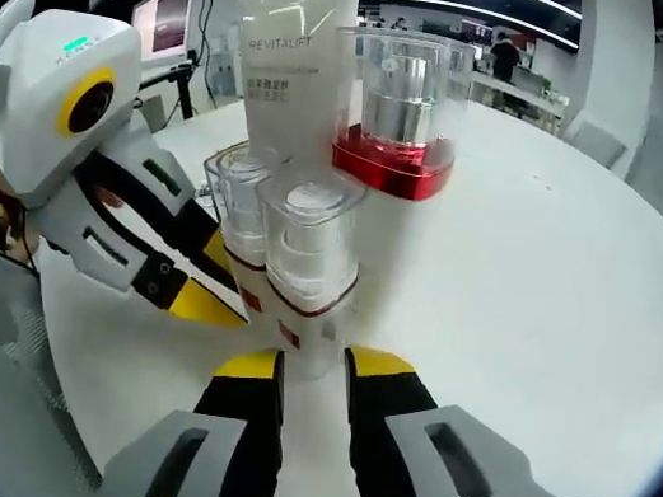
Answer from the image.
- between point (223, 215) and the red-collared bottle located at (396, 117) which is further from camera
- It's point (223, 215).
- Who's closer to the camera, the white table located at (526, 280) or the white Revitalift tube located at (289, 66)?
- The white Revitalift tube is closest.
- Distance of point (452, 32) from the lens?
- That's 324.6 cm.
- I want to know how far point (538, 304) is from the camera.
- It's about 18.7 cm away.
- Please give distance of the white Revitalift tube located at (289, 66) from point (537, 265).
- Just about 28.4 cm.
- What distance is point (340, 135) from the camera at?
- Roughly 8.8 cm.
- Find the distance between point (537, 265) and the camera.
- I'd say 22.1 cm.
